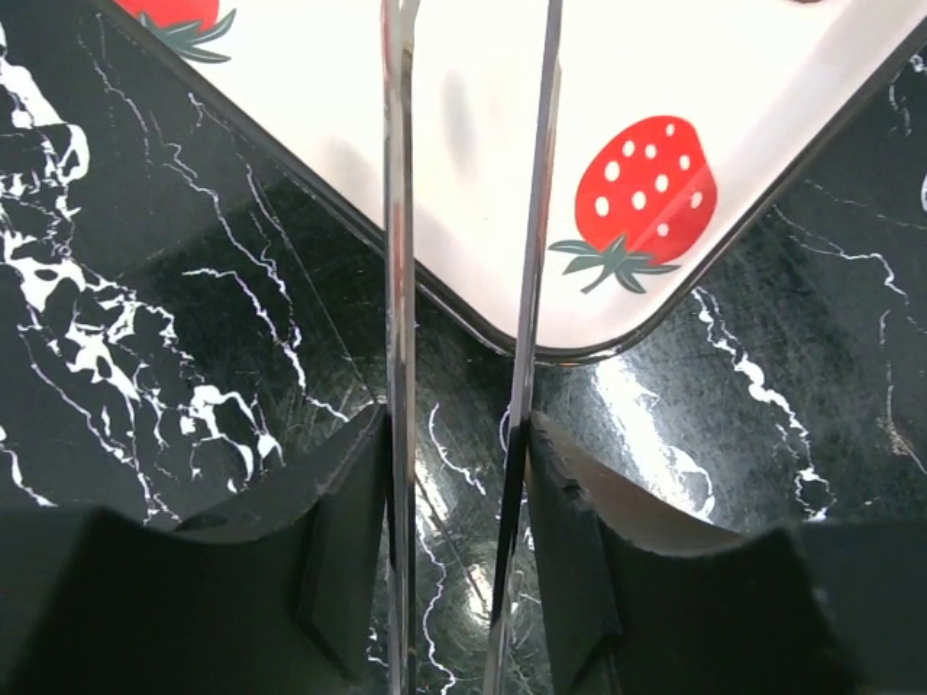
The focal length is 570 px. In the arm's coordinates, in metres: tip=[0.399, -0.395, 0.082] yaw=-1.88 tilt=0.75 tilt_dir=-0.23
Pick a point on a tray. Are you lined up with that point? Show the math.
Tray: at (697, 104)
Going straight down, the gripper lands at: (474, 382)
Error right in the picture ≈ 0.075 m
Error up in the picture ≈ 0.098 m
Picture right, in the arm's axes = (cos(yaw), sin(yaw)) = (cos(-1.88), sin(-1.88)) = (-0.304, -0.953)
Picture up, in the arm's axes = (-sin(yaw), cos(yaw)) = (0.953, -0.304)
Move = error right × picture right + error up × picture up = 0.075 × (-0.304, -0.953) + 0.098 × (0.953, -0.304) = (0.071, -0.101) m
New position = tip + move = (0.399, -0.395) + (0.071, -0.101) = (0.470, -0.496) m
Length of the move = √(0.071² + (-0.101)²) = 0.123 m
Lined up (within 0.02 m)? 0.123 ≥ 0.02, so no
